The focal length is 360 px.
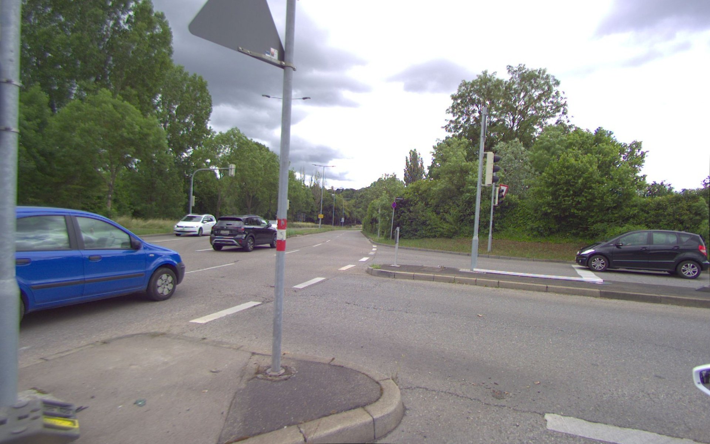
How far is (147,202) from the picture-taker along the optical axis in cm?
4945

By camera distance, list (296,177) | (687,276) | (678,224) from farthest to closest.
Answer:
(296,177) > (678,224) > (687,276)

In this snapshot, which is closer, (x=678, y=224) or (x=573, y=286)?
(x=573, y=286)

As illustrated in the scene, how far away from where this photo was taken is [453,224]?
71.2 ft

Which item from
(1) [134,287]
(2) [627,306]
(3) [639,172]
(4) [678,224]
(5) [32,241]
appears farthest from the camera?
(3) [639,172]

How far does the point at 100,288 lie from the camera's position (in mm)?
5379

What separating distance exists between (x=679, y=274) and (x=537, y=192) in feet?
28.1

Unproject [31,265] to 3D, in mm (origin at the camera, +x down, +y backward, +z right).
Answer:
(488, -4566, -4087)

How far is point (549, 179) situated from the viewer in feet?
59.6

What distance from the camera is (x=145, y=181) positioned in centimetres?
5194

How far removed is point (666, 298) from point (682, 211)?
11.4 meters

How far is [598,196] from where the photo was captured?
56.6ft

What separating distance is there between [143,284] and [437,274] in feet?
20.5

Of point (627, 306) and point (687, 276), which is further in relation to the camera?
point (687, 276)

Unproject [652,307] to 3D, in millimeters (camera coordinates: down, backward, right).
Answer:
(1484, -6781, 5484)

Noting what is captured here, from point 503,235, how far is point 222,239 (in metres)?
14.6

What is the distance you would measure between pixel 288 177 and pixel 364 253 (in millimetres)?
55179

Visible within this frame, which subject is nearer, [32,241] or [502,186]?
[32,241]

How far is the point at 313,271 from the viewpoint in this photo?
396 inches

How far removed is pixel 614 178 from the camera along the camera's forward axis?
55.6 feet

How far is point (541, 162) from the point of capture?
64.4 ft

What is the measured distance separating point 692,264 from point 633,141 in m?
7.92

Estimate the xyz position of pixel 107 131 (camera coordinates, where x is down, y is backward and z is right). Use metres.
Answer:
(-6.68, -27.09, -18.63)
